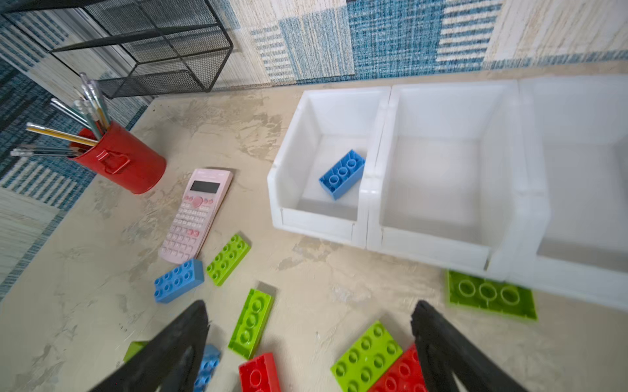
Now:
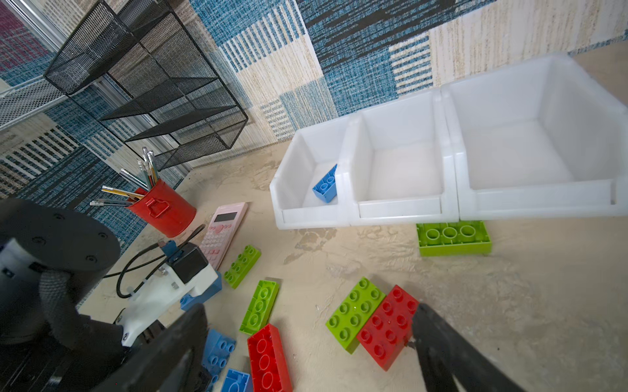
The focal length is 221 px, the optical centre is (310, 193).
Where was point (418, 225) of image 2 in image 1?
[451, 272]
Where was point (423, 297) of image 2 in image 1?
hidden
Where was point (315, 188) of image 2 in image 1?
[322, 180]
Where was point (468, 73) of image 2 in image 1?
[536, 46]
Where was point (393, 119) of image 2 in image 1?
[439, 108]
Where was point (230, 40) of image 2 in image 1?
out of view
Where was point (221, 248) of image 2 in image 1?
[201, 230]
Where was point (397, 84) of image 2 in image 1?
[442, 41]
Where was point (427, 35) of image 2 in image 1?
out of view
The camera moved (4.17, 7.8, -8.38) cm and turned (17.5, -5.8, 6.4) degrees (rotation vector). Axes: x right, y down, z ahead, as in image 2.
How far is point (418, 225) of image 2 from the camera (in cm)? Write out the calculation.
Same point in image 1: (451, 272)
Lens distortion: small
Corrected for the turn = (451, 272) rotated by (-17.5, 5.8, -6.4) degrees = (529, 348)
Disparity in y = 348 - 225 = 123 px
Pixels from centre = 348 - 193 = 155 px
Depth = (focal length * move down - pixels from centre * move ahead) / disparity = (221 * 7.8 - 155 * (-8.38)) / 123 = (1723.8 - (-1298.9)) / 123 = 3022.7 / 123 = 24.6 cm
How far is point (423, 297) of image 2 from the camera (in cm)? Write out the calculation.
Same point in image 1: hidden, so can't triangulate
Estimated depth: about 22.6 cm
